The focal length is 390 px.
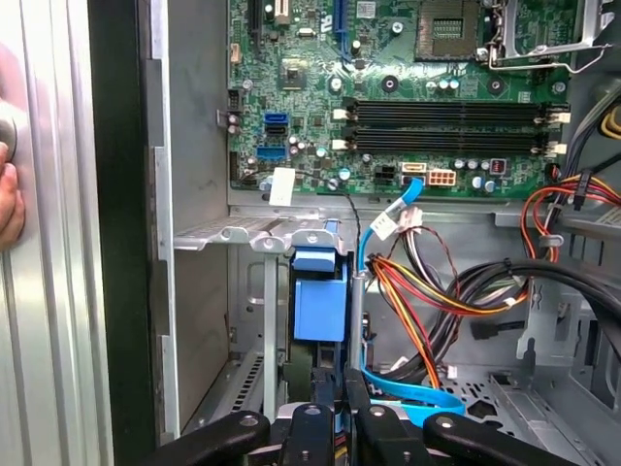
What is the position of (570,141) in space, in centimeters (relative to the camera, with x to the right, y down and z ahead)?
(19.1, -7.1, 27.9)

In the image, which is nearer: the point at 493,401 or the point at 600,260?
the point at 600,260

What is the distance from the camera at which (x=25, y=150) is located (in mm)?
329

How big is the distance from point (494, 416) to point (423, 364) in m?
0.075

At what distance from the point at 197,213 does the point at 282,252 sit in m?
0.114

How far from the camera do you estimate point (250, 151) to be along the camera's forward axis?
0.294 metres

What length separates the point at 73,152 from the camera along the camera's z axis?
0.326 m

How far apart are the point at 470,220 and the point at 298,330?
0.644ft

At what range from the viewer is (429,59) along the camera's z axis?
27.3cm

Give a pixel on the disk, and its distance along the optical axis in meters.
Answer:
[319, 309], 0.162 meters

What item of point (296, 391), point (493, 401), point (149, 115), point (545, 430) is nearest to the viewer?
point (149, 115)

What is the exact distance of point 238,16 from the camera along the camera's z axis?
282 mm

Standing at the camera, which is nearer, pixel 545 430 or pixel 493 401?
pixel 545 430

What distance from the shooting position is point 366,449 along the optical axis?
103 mm

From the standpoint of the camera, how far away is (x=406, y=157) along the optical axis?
11.26 inches

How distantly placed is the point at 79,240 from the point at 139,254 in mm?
235

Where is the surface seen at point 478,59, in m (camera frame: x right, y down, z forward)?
(0.120, -0.127, 0.271)

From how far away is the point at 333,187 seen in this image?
29.2 centimetres
